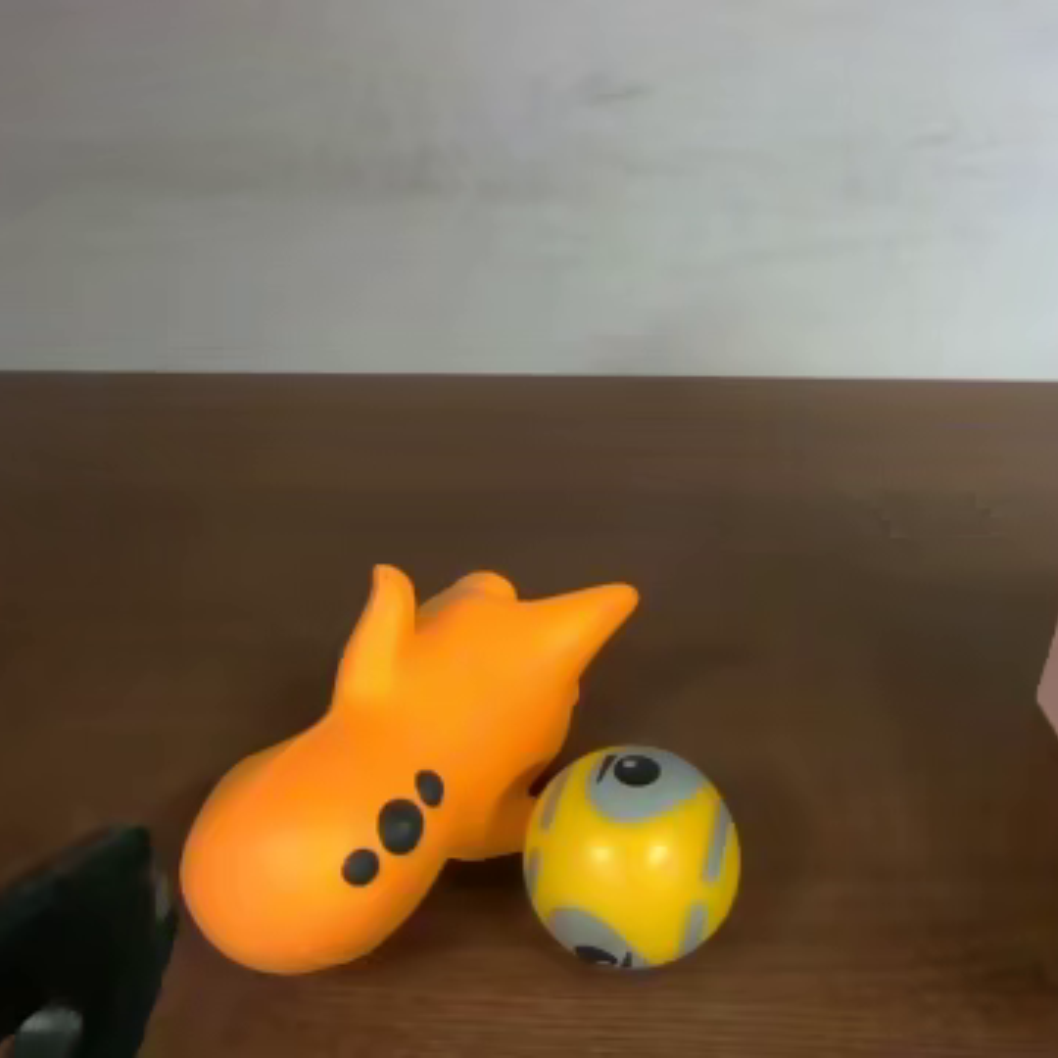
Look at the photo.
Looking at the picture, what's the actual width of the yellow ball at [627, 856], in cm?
5.6 centimeters.
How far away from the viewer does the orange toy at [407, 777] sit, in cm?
25.6 centimeters.
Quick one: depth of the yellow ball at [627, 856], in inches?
9.2 inches.
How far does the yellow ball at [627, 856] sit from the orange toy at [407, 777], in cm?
6.5 centimeters.
